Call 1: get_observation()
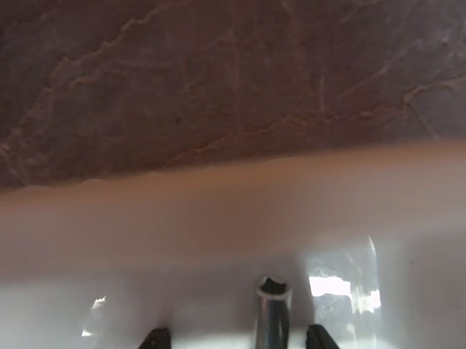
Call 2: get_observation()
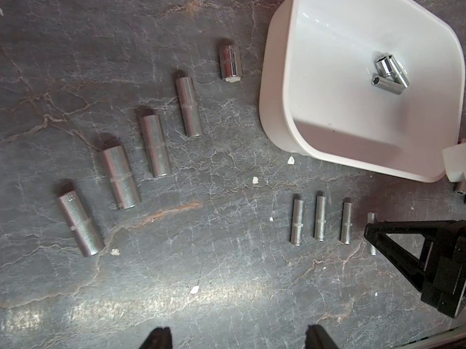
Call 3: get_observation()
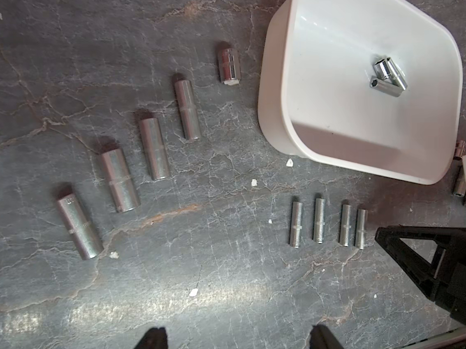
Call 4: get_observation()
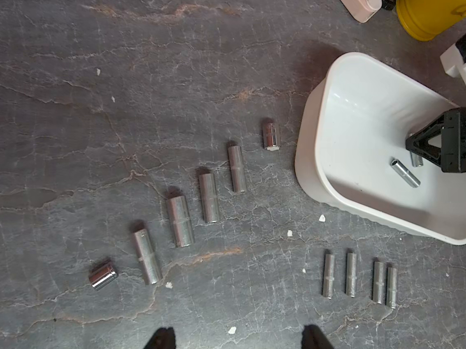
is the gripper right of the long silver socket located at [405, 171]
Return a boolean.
false
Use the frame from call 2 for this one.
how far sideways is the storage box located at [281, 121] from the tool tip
Approximately 38 mm to the right.
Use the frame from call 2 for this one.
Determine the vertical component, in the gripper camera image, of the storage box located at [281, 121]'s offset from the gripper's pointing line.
The storage box located at [281, 121] is 25 mm up.
